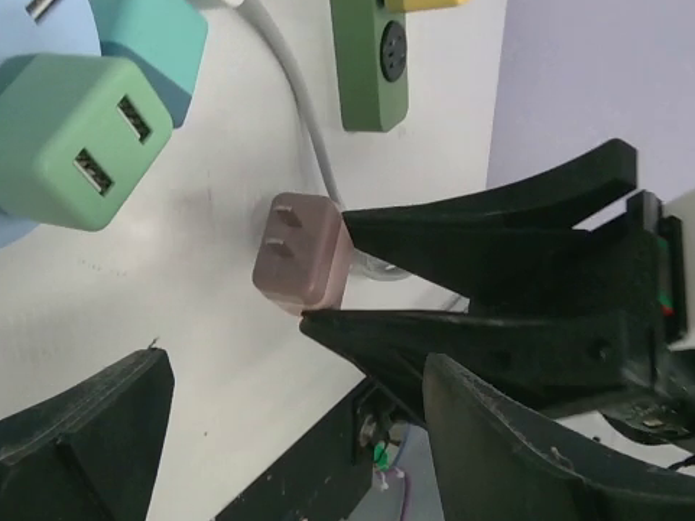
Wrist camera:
> To crop this photo so the teal plug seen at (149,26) stays in but the green power strip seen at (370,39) is cut off, which side should I trim from, right or left?
right
> For a person standing where the camera is and facing the same way, which hand, right or left, is farther from the teal plug?
right
> Someone says the green power strip is farther from the camera than the teal plug. Are they right?
yes
> In a depth map where nearer surfaces are rendered brighter, which of the teal plug or the green power strip would appear darker?
the green power strip
